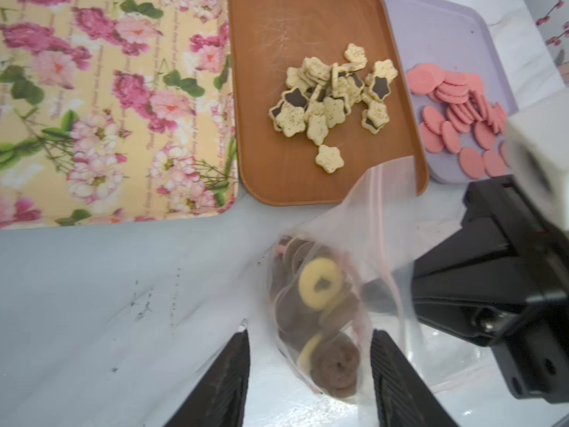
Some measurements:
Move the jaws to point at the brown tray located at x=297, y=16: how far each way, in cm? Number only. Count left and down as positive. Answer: [2.0, -13.3]
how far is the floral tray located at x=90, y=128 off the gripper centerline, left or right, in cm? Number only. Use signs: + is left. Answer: 18.2
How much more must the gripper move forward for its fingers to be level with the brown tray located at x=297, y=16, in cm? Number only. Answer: 32.7
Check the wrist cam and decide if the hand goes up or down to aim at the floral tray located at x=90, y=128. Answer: up
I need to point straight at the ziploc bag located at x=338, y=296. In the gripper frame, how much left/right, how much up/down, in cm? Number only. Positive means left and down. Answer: [-1.4, 2.2]
